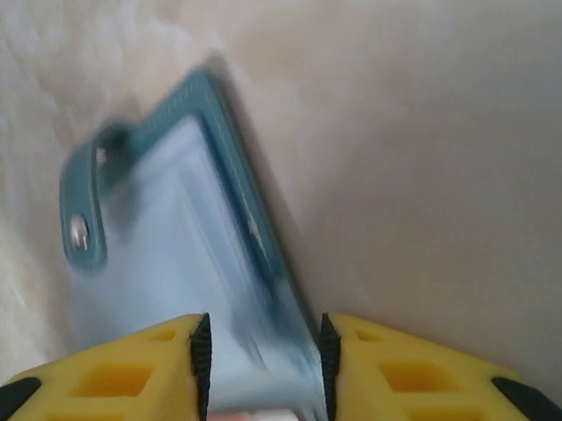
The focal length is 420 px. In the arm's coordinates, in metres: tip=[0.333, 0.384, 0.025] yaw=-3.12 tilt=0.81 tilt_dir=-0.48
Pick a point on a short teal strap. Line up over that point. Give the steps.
Short teal strap: pixel (79, 194)
Where the gripper would land: (297, 318)
Error right in the image ≈ -0.086 m
Error up in the image ≈ 0.024 m
Image right, in the arm's axes = (cos(yaw), sin(yaw)) = (cos(-3.12), sin(-3.12)) = (-1.000, -0.022)
Image up, in the arm's axes = (-sin(yaw), cos(yaw)) = (0.022, -1.000)
Move = error right · image right + error up · image up = -0.086 · (-1.000, -0.022) + 0.024 · (0.022, -1.000) = (0.087, -0.022) m
Target = tip + move = (0.333, 0.384) + (0.087, -0.022) = (0.420, 0.362) m
Length of the move = √(0.087² + (-0.022)²) = 0.090 m
Lined up already (within 0.02 m)? 0.090 ≥ 0.02, so no
